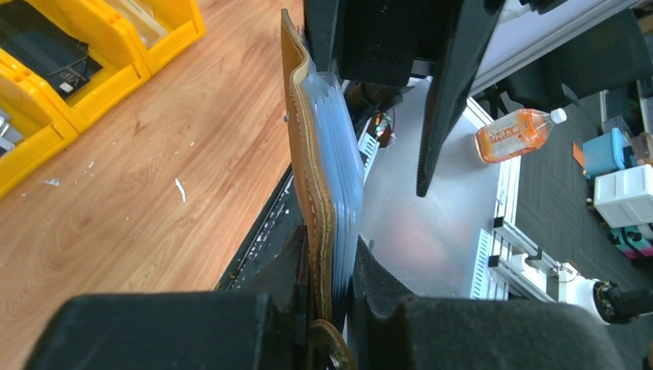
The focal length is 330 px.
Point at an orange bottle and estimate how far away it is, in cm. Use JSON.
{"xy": [515, 135], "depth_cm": 78.3}
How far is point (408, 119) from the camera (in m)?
0.76
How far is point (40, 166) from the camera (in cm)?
37.6
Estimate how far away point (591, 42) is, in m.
2.05
